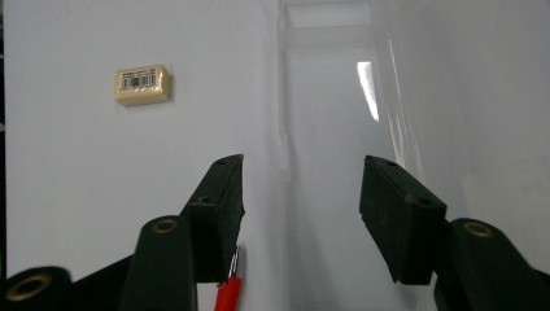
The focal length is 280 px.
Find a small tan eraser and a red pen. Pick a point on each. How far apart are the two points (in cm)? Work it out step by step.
Small tan eraser: pixel (142, 82), depth: about 18.6 cm
Red pen: pixel (230, 297), depth: about 14.6 cm
Offset in the image plane: about 13.8 cm
Depth offset = 18.6 - 14.6 = 4.0 cm
Distance = sqrt(offset in the image plane^2 + depth offset^2) = sqrt(13.8^2 + 4.0^2) = 14.4 cm
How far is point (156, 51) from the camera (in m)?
0.210
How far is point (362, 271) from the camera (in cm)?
15.4
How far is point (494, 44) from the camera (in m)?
0.194
